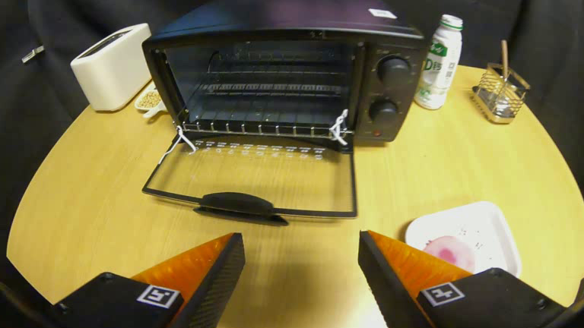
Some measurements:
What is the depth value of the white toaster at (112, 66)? 38.3 centimeters
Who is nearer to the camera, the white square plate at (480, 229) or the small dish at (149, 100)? the white square plate
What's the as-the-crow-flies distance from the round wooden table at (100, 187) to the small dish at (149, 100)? 23.5 centimeters
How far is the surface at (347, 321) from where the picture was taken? 21.3 centimeters
